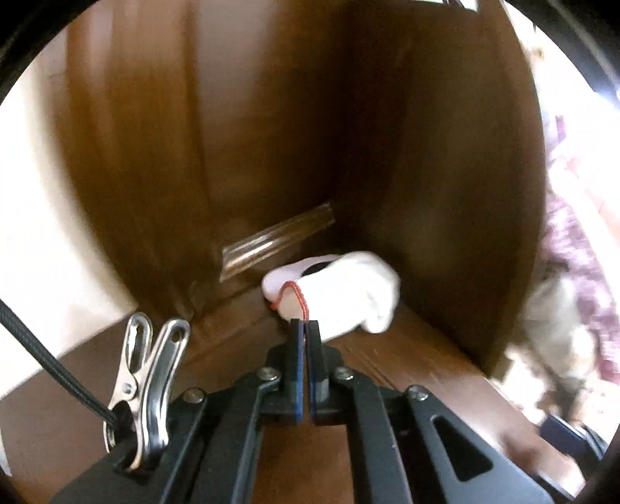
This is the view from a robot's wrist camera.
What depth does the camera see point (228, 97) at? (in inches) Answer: 3.6 in
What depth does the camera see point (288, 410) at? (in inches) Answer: 2.7 in
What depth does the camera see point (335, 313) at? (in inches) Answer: 5.7 in
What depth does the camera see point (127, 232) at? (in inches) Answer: 3.6 in
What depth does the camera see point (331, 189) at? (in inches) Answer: 7.6 in
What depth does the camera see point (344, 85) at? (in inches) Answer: 5.1 in
